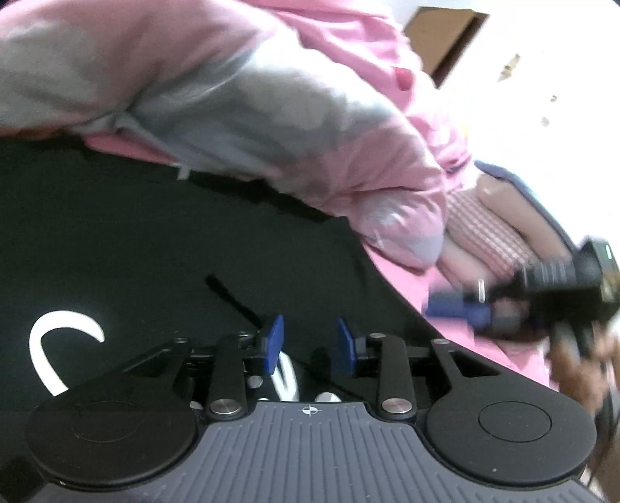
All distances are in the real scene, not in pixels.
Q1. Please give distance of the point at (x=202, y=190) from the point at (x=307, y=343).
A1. 16.8 cm

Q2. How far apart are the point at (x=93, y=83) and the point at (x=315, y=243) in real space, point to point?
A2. 24.7 cm

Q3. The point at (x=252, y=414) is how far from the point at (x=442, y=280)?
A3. 44.8 cm

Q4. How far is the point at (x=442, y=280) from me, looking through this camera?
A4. 44.6 cm

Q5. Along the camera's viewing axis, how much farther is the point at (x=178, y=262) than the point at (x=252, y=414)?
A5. 10.8 cm

